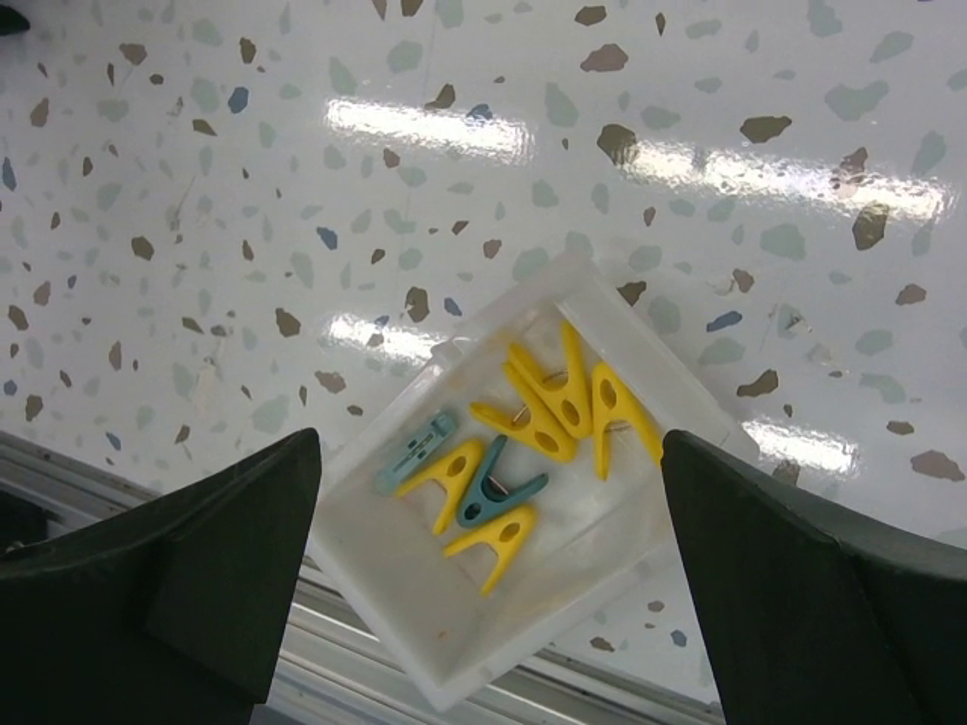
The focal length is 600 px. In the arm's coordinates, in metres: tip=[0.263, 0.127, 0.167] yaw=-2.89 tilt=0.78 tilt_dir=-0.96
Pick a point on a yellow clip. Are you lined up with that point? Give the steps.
Yellow clip: pixel (505, 535)
Where the gripper would land if lowered vertically: (594, 363)
Gap right in the image ~ -0.044 m
Gap up in the image ~ -0.095 m
Image right, in the arm's axes = (cos(yaw), sin(yaw)) = (cos(-2.89), sin(-2.89)) = (-0.969, -0.249)
Image up, in the arm's axes = (-sin(yaw), cos(yaw)) = (0.249, -0.969)
Move = gap right * image right + gap up * image up = -0.044 * (-0.969, -0.249) + (-0.095) * (0.249, -0.969) = (0.019, 0.103) m
New position = tip + move = (0.263, 0.127) + (0.019, 0.103) = (0.282, 0.230) m
Distance to move = sqrt(0.019**2 + 0.103**2) = 0.105 m
Lined up (within 0.02 m)? 0.105 >= 0.02, so no
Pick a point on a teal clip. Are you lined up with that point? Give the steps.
Teal clip: pixel (428, 438)
Where the gripper would land if lowered vertically: (594, 363)
Gap right in the image ~ -0.087 m
Gap up in the image ~ -0.044 m
Image right, in the arm's axes = (cos(yaw), sin(yaw)) = (cos(-2.89), sin(-2.89)) = (-0.969, -0.249)
Image up, in the arm's axes = (-sin(yaw), cos(yaw)) = (0.249, -0.969)
Move = gap right * image right + gap up * image up = -0.087 * (-0.969, -0.249) + (-0.044) * (0.249, -0.969) = (0.073, 0.064) m
New position = tip + move = (0.263, 0.127) + (0.073, 0.064) = (0.336, 0.191) m
Distance to move = sqrt(0.073**2 + 0.064**2) = 0.097 m
Lined up (within 0.02 m)? 0.097 >= 0.02, so no
